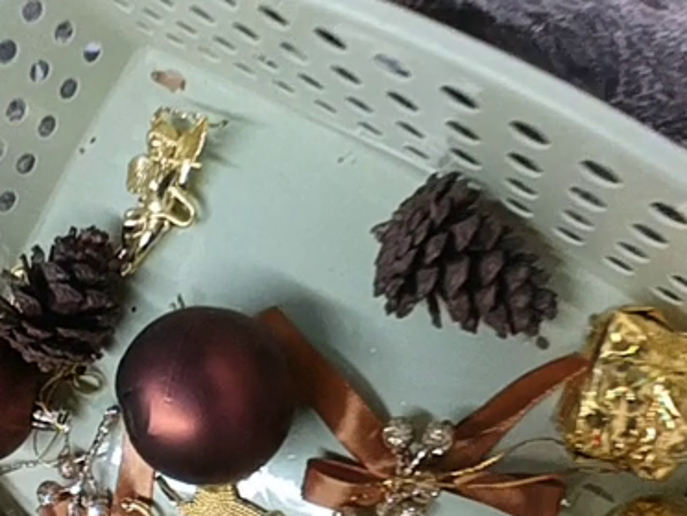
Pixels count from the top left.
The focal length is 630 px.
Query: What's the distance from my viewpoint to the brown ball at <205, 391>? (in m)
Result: ~0.146 m
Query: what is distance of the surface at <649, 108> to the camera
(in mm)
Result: ~175 mm
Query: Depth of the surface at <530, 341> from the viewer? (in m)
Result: ~0.166 m
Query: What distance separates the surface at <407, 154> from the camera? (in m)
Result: ~0.171 m
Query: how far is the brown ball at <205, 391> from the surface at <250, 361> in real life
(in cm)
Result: ~1.3 cm
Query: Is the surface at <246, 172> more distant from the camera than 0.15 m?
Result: yep
